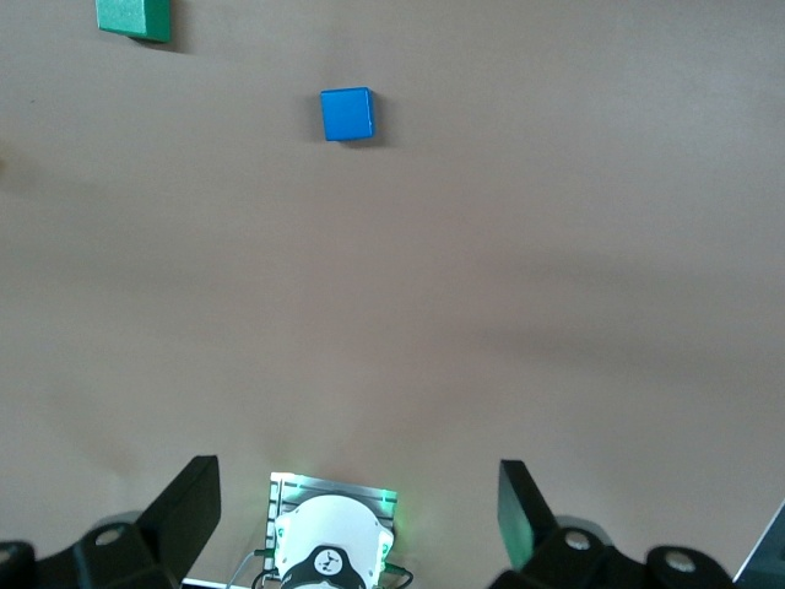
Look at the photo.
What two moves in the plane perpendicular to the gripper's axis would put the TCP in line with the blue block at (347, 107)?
Left 1.4 in, up 8.5 in.
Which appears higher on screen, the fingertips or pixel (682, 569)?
The fingertips.
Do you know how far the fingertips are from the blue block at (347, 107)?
16.4 in.
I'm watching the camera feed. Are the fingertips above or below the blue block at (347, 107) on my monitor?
Below.
